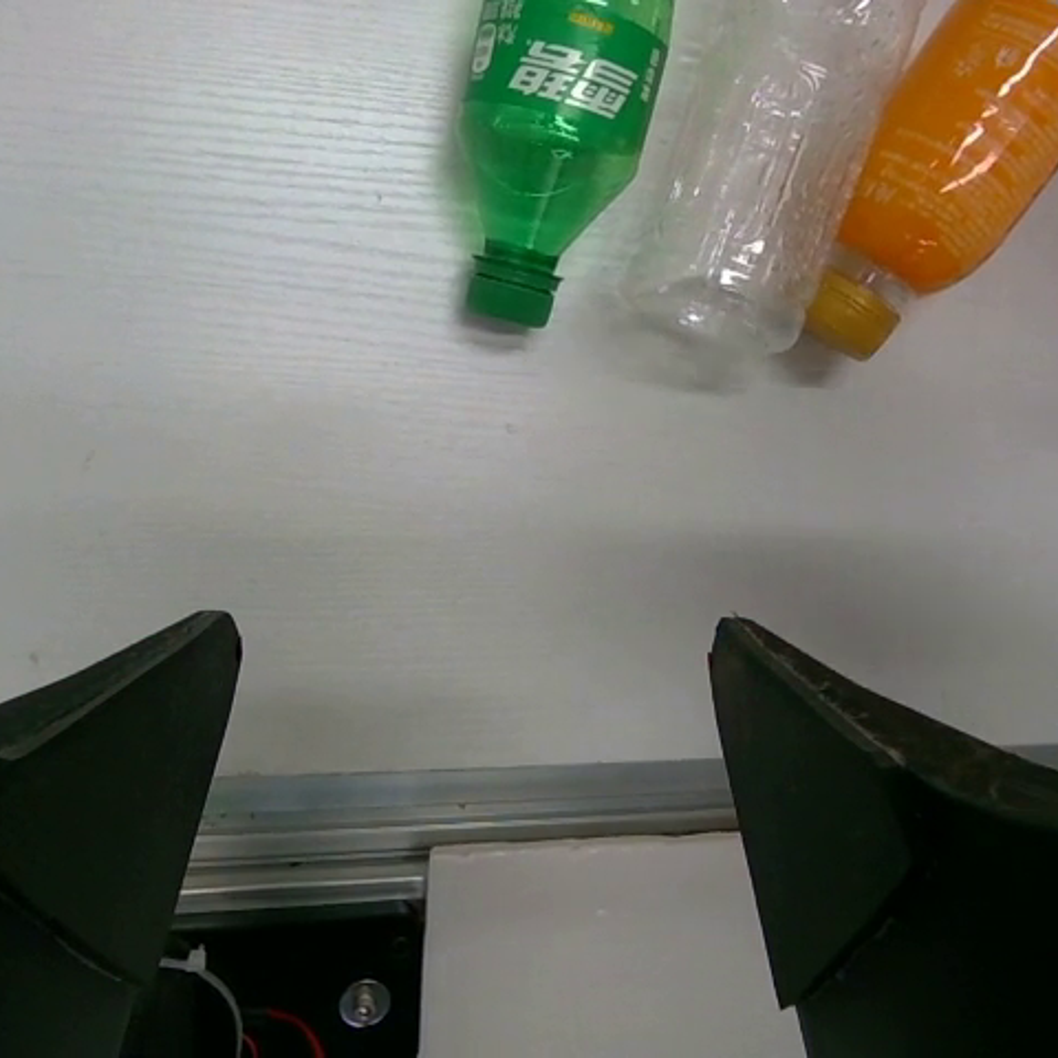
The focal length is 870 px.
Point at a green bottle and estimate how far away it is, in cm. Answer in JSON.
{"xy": [565, 71], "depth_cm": 25.1}
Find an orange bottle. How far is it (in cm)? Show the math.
Position in the image: (1010, 82)
Edge pixels: (881, 126), (1012, 226)
Apparent size = √((1012 − 881)² + (226 − 126)²) = 165 px
Physical size ≈ 5.6 cm
Distance from the camera = focal length × physical size ÷ apparent size = 870 × 5.6 ÷ 165 = 29.5 cm
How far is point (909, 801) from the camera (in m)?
0.08
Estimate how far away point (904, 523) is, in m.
0.36
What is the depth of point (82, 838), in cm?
9.7
